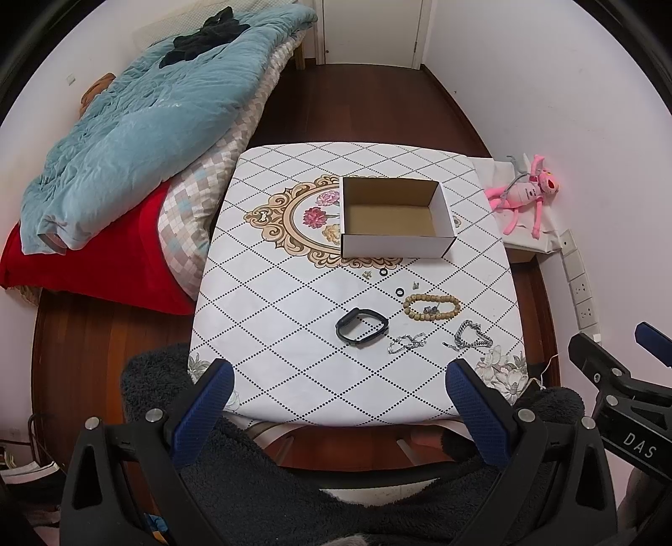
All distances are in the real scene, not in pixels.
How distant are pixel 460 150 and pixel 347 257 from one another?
1258mm

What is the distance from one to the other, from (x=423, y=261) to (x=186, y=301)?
533 millimetres

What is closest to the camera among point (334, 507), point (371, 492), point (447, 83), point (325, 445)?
point (334, 507)

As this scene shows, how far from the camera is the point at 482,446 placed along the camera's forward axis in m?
0.069

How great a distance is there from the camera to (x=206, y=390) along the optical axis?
0.269 feet

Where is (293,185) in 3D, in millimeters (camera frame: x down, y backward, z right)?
(-202, -492, -90)

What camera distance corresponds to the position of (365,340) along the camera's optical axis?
0.371 meters

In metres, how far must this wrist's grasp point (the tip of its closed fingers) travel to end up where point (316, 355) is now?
0.251

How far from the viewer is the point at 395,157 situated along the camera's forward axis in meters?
0.527

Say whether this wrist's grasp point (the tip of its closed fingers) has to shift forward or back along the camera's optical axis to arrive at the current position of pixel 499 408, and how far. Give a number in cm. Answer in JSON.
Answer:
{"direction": "back", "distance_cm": 6.2}

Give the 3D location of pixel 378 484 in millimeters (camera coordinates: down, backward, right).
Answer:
(316, -316, 64)

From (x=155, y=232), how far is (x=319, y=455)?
74.3 cm

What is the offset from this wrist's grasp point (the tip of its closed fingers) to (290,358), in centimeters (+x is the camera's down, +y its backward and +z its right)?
(7.3, -23.8, -7.1)

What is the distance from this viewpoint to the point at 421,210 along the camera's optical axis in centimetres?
46.6

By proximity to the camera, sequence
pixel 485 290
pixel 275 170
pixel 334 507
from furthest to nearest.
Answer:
pixel 275 170, pixel 485 290, pixel 334 507

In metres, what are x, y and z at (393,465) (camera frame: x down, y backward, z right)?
(0.564, -0.652, 0.175)

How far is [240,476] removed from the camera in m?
0.253

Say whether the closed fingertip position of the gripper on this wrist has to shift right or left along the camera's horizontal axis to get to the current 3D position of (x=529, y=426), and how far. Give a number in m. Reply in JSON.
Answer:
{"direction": "right", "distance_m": 0.061}

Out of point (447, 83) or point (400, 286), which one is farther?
point (447, 83)

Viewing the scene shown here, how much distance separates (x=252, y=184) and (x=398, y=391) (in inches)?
18.94

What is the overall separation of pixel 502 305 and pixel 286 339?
0.375 metres

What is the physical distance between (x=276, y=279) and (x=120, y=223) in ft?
1.264

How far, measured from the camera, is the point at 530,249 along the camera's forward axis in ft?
2.423

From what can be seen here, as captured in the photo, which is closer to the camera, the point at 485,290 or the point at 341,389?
the point at 341,389

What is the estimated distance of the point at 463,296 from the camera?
1.325 feet

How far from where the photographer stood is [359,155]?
1.732 feet

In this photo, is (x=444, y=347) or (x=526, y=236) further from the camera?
(x=526, y=236)
